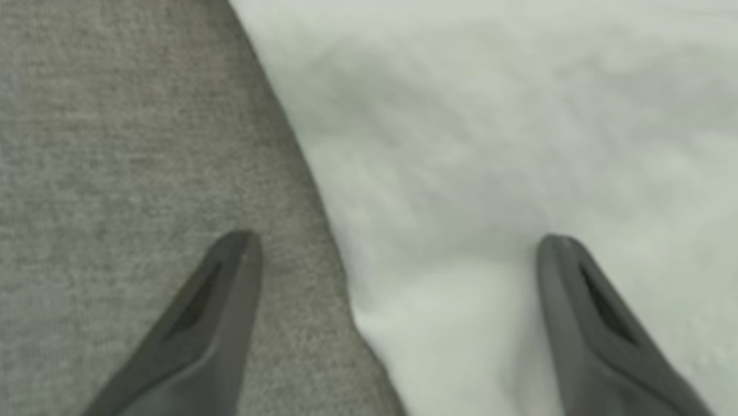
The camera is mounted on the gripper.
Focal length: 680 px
Determine whether the white cloth seen at column 599, row 159 is positioned at a distance of less than 60 mm from the camera. -> No.
Work out how far the point at column 434, row 190 is from the white cloth seen at column 599, row 159. Reply in plain English. -> The vector from the point at column 434, row 190 to the white cloth seen at column 599, row 159 has a length of 26 mm.
how far away is the point at column 117, row 127 from the camera in this shot
Reply in plain English. -> Relative to the camera, the point at column 117, row 127 sits at a depth of 96 mm.
Compute the depth of the point at column 434, row 190 in camera coordinates. Reply in plain English. -> The range from the camera to the point at column 434, row 190 is 96 mm.
Check whether the point at column 718, row 256 lies at a greater depth than the point at column 113, row 379. -> Yes.
I'm wondering how far the point at column 733, row 35 is from the point at column 117, row 127. Reply in plain English. -> The 3D distance between the point at column 117, row 127 and the point at column 733, row 35 comes to 98 mm.
In this picture, how far from the camera is the point at column 733, row 35? Reply in plain English. -> The point at column 733, row 35 lies at roughly 109 mm from the camera.
Work out how far the point at column 136, row 287 is from the camera's viewpoint. Reply in plain English. -> Relative to the camera, the point at column 136, row 287 sits at a depth of 87 mm.
